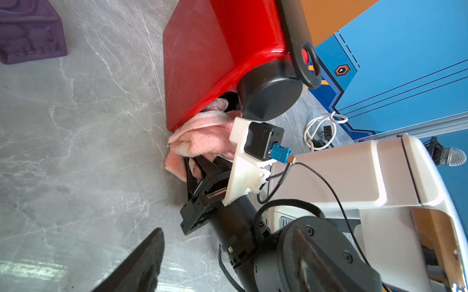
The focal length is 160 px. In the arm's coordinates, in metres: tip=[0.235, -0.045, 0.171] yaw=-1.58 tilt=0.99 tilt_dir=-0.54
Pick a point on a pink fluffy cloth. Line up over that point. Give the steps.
Pink fluffy cloth: pixel (202, 137)
Where the gripper would land: (154, 218)
Offset right in the image ≈ 0.019 m
Offset up in the image ≈ 0.086 m
Image right, in the arm's axes = (cos(yaw), sin(yaw)) = (cos(-1.58), sin(-1.58)) = (-0.009, -1.000)
Image up, in the arm's axes = (-sin(yaw), cos(yaw)) = (1.000, -0.009)
Move = offset right × image right + offset up × image up = 0.019 × (-0.009, -1.000) + 0.086 × (1.000, -0.009) = (0.086, -0.020) m
Target = tip + move = (0.235, -0.045) + (0.086, -0.020) = (0.321, -0.065) m
Length of the move = √(0.086² + (-0.020)²) = 0.088 m
Lined up before moving (within 0.02 m)? 0.088 ≥ 0.02, so no
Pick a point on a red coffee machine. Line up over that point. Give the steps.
Red coffee machine: pixel (238, 46)
Where the gripper would land: (154, 218)
Offset right in the image ≈ 0.010 m
Offset up in the image ≈ 0.141 m
Image right, in the arm's axes = (cos(yaw), sin(yaw)) = (cos(-1.58), sin(-1.58)) = (-0.009, -1.000)
Image up, in the arm's axes = (-sin(yaw), cos(yaw)) = (1.000, -0.009)
Move = offset right × image right + offset up × image up = 0.010 × (-0.009, -1.000) + 0.141 × (1.000, -0.009) = (0.141, -0.011) m
Target = tip + move = (0.235, -0.045) + (0.141, -0.011) = (0.376, -0.056) m
Length of the move = √(0.141² + (-0.011)²) = 0.141 m
Lined up before moving (within 0.02 m)? 0.141 ≥ 0.02, so no
